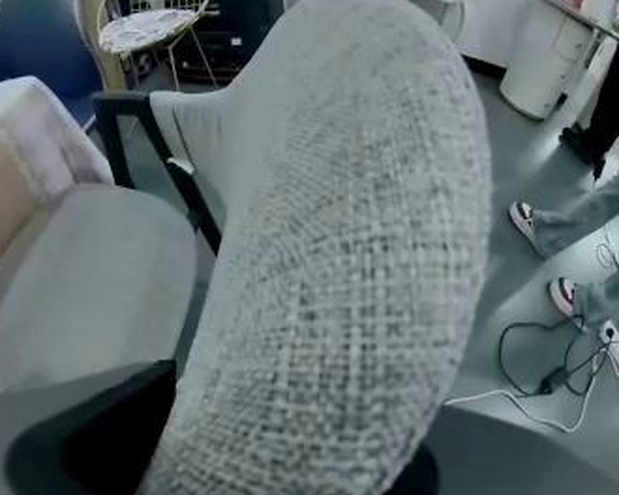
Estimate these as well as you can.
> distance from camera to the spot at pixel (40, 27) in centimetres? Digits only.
38.1
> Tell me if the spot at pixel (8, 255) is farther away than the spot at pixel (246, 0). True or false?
false
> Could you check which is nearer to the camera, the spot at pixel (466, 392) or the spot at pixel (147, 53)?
spot at pixel (466, 392)
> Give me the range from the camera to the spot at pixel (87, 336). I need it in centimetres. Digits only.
30.2
